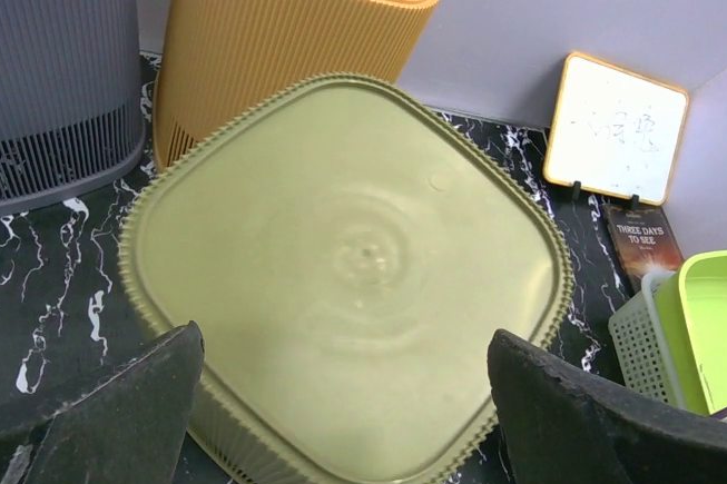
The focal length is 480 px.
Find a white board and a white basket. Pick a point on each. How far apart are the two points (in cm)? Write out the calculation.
White board: pixel (621, 110), depth ~ 83.3 cm
White basket: pixel (647, 366), depth ~ 66.7 cm
Gap in the image plane ~ 41.9 cm
Depth gap = 83.3 - 66.7 = 16.6 cm
Total distance = sqrt(gap in the image plane**2 + depth gap**2) = sqrt(41.9**2 + 16.6**2) = 45.1 cm
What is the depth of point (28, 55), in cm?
36.5
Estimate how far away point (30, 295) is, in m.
0.464
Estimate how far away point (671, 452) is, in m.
0.067
